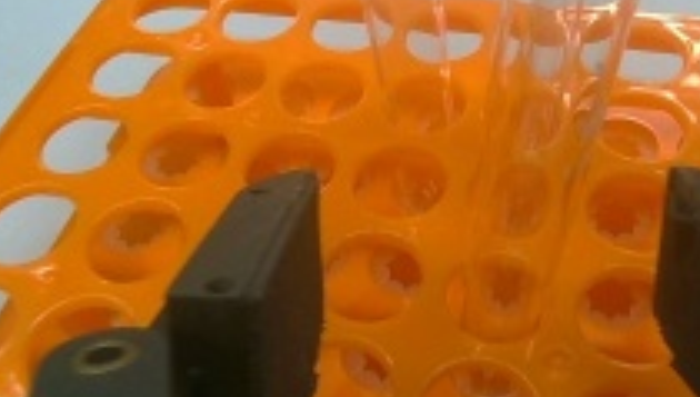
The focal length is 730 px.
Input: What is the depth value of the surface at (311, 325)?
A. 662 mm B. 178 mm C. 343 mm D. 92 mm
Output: D
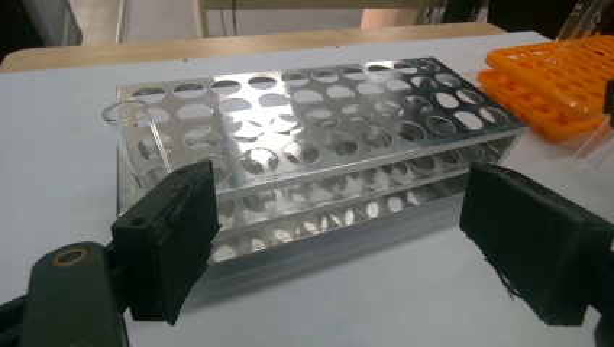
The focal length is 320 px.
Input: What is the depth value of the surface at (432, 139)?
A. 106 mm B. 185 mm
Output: B
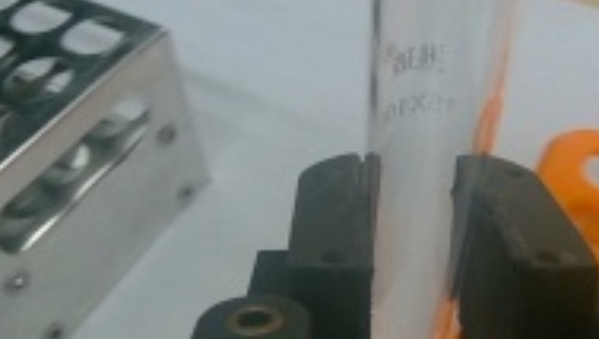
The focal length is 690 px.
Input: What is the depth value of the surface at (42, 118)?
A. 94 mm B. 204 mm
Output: B
